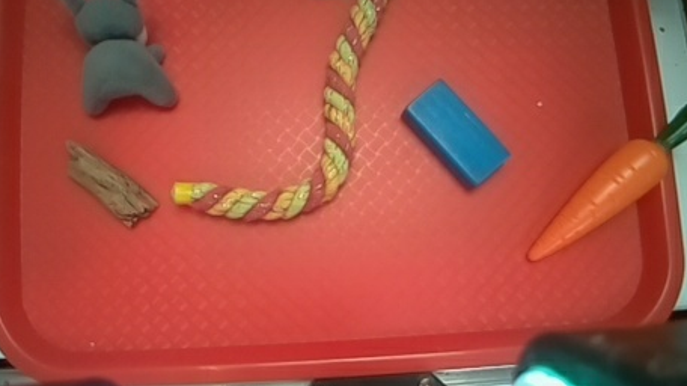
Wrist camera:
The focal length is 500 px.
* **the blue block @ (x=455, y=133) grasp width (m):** 0.04
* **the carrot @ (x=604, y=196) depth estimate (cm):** 31
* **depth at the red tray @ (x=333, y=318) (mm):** 314
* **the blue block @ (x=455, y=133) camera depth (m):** 0.31
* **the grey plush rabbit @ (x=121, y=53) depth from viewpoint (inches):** 12
